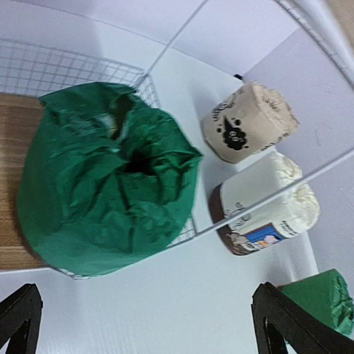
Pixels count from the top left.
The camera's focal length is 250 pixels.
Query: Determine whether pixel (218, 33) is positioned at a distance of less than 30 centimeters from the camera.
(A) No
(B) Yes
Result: (A)
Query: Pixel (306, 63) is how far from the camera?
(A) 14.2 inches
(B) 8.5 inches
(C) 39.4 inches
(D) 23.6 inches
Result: (D)
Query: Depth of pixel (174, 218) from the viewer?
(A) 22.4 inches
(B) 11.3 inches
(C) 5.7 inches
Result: (C)
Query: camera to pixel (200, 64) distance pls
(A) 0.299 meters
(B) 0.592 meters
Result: (B)
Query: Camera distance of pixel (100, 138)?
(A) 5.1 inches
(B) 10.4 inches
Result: (A)
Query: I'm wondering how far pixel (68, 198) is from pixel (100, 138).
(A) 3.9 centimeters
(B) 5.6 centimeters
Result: (A)
